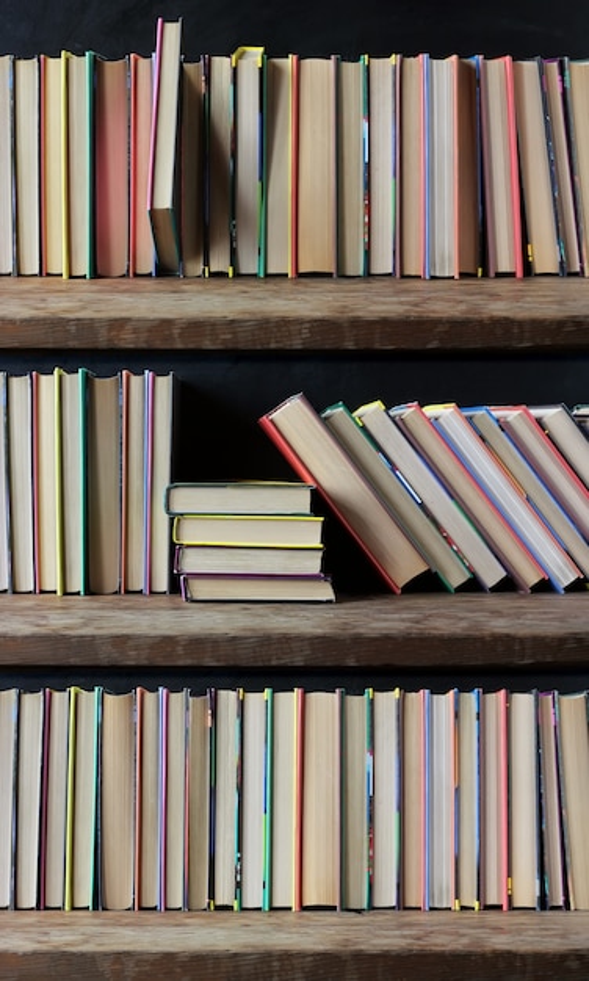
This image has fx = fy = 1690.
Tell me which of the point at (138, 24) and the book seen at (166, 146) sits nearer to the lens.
The book seen at (166, 146)
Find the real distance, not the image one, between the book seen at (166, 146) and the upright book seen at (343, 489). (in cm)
36.1 cm
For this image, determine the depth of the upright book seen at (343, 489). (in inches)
63.5 in
